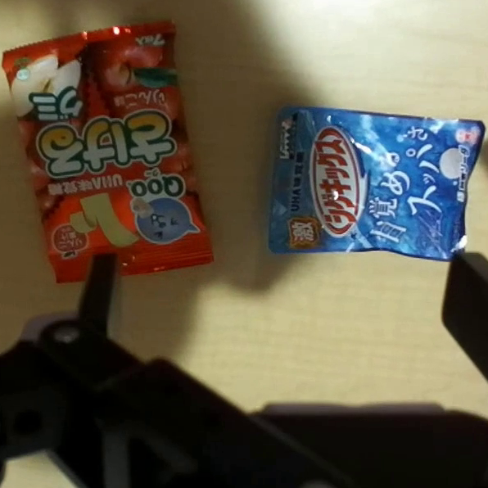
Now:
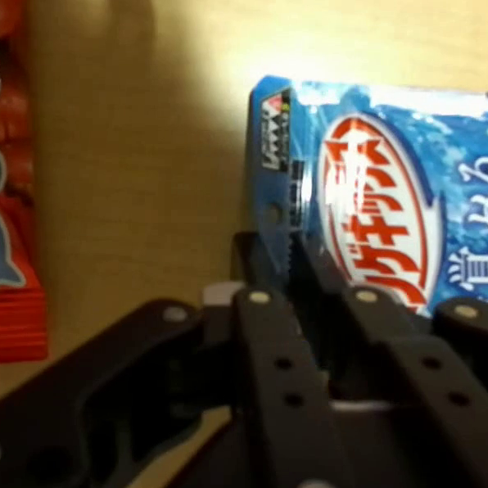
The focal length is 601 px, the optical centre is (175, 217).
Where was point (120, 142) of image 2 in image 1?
[234, 154]
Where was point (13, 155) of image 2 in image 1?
[187, 176]
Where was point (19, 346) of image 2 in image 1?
[199, 257]
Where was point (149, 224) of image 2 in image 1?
[252, 193]
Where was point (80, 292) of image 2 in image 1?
[222, 228]
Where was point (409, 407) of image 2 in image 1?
on the gripper
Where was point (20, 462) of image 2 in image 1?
on the gripper
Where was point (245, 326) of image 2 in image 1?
on the gripper
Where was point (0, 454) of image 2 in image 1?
on the gripper
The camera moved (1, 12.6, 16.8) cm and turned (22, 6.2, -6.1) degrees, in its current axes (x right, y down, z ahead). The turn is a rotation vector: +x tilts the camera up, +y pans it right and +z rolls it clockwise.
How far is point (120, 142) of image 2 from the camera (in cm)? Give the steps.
In image 1: (234, 154)
Lens distortion: small
Corrected for the turn = (234, 154) rotated by (-22, -6.2, 6.1) degrees = (163, 392)
Shift in y = 392 - 142 = 250 px
Pixels from centre = 392 - 217 = 175 px
Depth = (focal length × move down - pixels from centre × move ahead) / shift = (601 × 12.6 - 175 × 16.8) / 250 = (7572.6 - 2940) / 250 = 4632.6 / 250 = 18.5 cm
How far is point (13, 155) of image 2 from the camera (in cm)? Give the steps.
In image 1: (187, 176)
Lens distortion: small
Corrected for the turn = (187, 176) rotated by (-22, -6.2, 6.1) degrees = (112, 411)
Shift in y = 411 - 155 = 256 px
Pixels from centre = 411 - 217 = 194 px
Depth = (focal length × move down - pixels from centre × move ahead) / shift = (601 × 12.6 - 194 × 16.8) / 256 = (7572.6 - 3259.2) / 256 = 4313.4 / 256 = 16.8 cm
